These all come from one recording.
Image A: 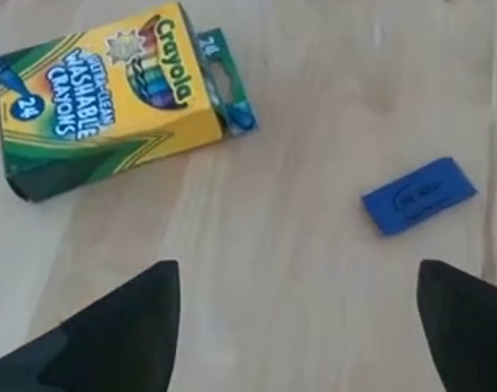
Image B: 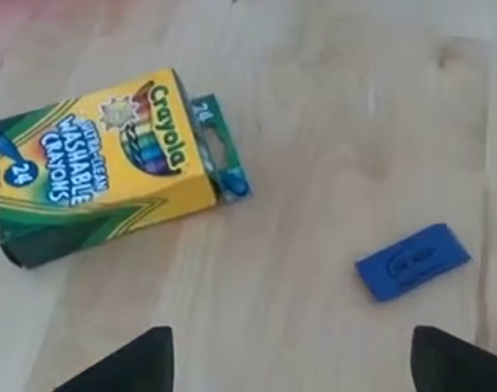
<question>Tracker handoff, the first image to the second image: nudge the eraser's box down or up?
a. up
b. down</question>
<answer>b</answer>
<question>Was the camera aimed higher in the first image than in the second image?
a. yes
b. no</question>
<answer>b</answer>
